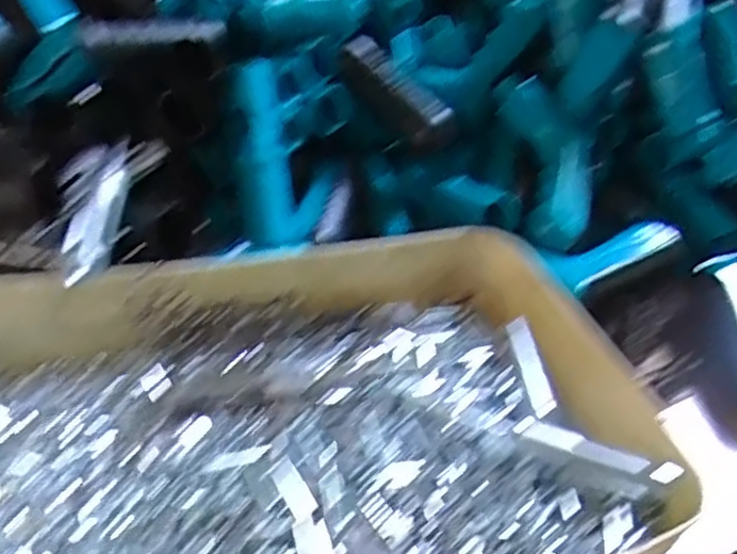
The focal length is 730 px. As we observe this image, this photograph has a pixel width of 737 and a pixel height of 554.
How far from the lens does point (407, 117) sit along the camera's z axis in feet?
1.717

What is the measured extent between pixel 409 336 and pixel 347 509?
143mm

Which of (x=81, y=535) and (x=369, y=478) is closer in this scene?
(x=81, y=535)

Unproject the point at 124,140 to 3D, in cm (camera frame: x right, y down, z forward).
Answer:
(-14.8, -8.3, 44.1)

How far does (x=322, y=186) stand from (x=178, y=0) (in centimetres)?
15.9

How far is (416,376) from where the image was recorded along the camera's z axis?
403 millimetres

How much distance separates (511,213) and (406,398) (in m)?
0.162

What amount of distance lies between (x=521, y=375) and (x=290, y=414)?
13.5cm

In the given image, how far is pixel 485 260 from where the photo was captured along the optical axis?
0.458 metres

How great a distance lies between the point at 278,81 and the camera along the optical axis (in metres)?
0.481

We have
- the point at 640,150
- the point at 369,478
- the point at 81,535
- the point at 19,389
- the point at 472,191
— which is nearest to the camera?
the point at 81,535

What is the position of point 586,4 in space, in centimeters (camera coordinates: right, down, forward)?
(15.8, -19.7, 52.7)

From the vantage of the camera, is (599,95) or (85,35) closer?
(85,35)

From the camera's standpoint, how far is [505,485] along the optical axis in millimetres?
344

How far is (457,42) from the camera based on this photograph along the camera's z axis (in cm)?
56.1

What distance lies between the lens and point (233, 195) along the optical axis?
17.97 inches

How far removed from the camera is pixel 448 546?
0.309 m

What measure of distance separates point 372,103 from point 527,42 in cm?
13.1

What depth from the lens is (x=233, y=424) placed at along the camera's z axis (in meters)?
0.354

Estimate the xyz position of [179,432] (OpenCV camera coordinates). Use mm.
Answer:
(-90, 74, 348)

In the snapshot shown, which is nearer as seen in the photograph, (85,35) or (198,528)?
(198,528)

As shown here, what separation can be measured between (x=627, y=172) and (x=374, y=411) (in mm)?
328

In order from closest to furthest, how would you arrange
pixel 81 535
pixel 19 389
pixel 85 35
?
pixel 81 535, pixel 19 389, pixel 85 35
